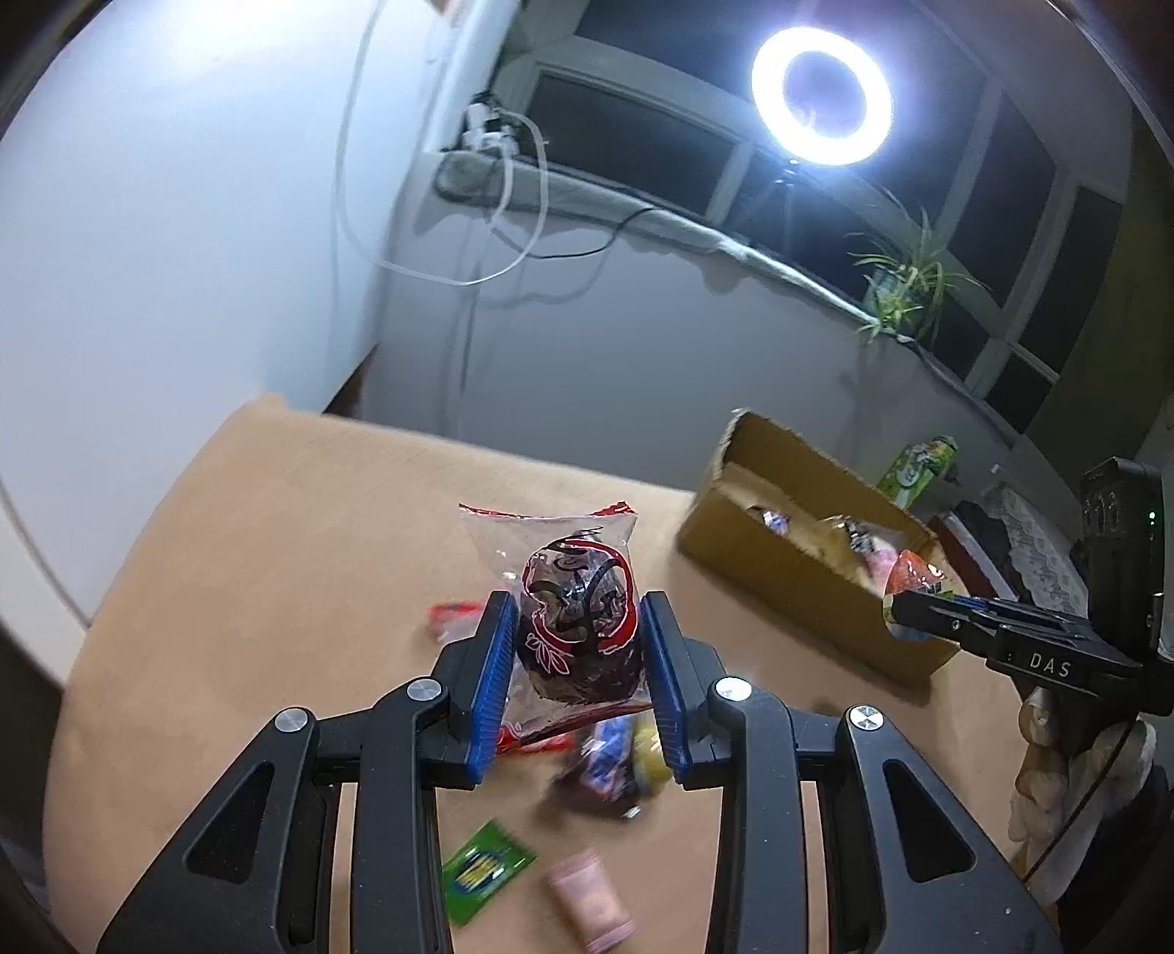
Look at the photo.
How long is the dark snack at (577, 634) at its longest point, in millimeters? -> 43
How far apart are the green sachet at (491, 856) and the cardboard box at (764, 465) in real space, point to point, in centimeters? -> 40.0
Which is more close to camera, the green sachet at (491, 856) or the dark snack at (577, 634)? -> dark snack
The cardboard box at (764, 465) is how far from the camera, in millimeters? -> 422
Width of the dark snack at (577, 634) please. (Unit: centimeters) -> 2.8
